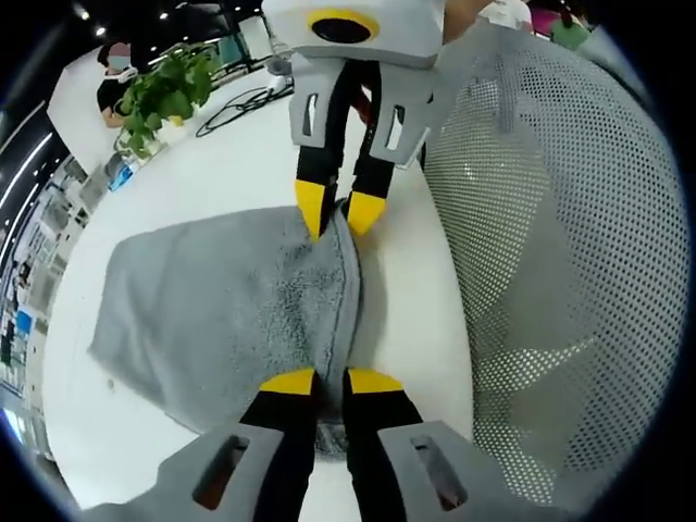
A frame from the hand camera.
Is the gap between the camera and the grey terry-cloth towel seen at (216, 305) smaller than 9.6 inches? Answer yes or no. Yes.
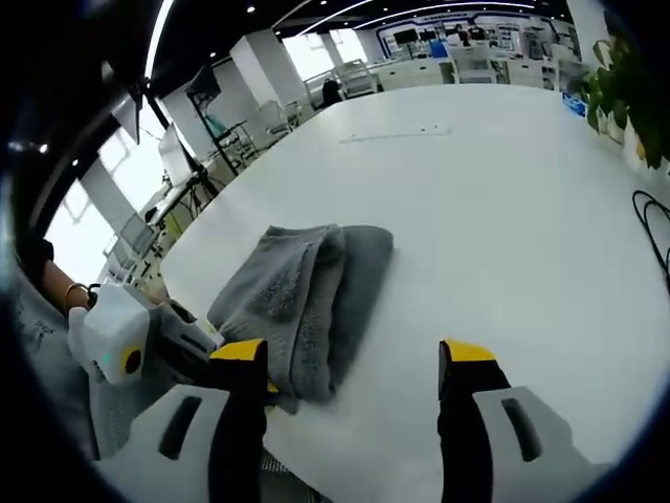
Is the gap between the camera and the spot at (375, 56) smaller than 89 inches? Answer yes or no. No.
